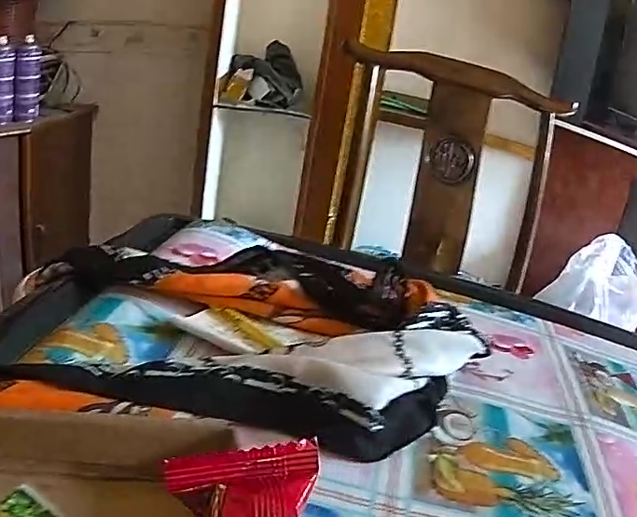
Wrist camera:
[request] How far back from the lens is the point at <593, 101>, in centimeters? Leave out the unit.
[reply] 135
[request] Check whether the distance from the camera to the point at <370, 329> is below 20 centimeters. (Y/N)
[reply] N
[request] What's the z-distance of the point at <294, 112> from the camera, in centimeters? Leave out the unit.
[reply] 143
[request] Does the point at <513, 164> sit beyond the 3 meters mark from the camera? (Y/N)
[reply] N
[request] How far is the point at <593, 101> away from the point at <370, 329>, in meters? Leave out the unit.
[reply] 1.24
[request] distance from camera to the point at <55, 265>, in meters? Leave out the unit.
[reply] 0.47
